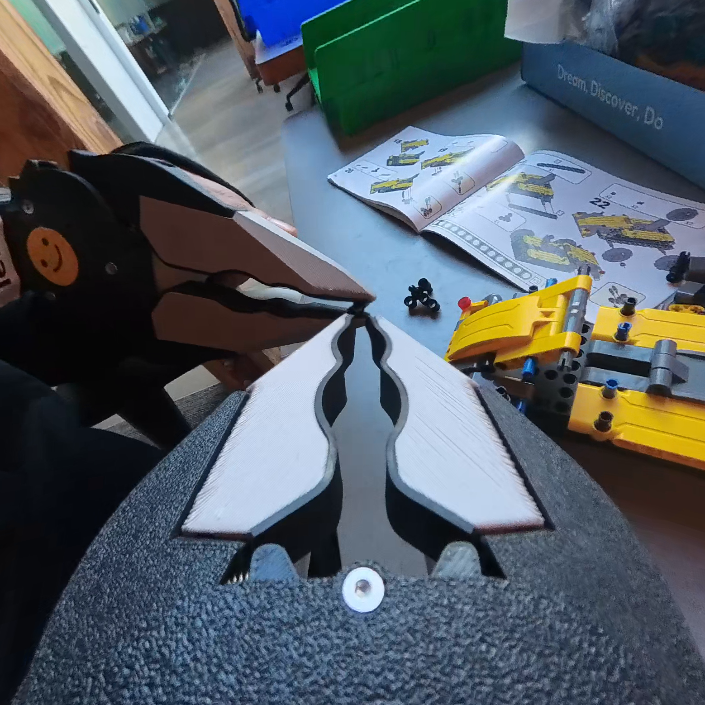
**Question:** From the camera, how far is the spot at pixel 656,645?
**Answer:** 48 mm

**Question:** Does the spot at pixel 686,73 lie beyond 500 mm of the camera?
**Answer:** no

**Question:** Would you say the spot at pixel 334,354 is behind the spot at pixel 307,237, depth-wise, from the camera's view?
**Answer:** no

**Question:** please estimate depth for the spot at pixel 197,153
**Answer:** 3436 mm

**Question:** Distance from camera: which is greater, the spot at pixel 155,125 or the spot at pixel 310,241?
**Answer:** the spot at pixel 155,125

